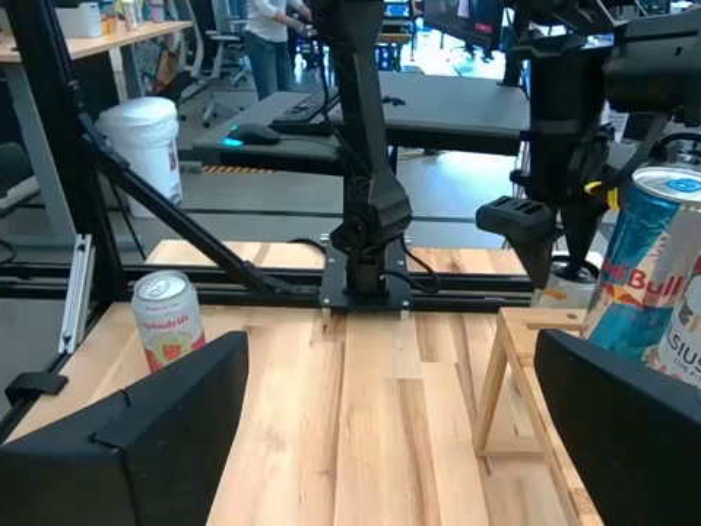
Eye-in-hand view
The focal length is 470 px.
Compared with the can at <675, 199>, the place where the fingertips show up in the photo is lower.
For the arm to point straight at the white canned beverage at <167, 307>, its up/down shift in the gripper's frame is 152 mm down.
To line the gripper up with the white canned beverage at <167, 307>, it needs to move 200 mm to the left.
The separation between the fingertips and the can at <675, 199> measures 227 mm.
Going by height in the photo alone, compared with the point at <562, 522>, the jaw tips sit higher.
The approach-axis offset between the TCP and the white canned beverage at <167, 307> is 339 mm.
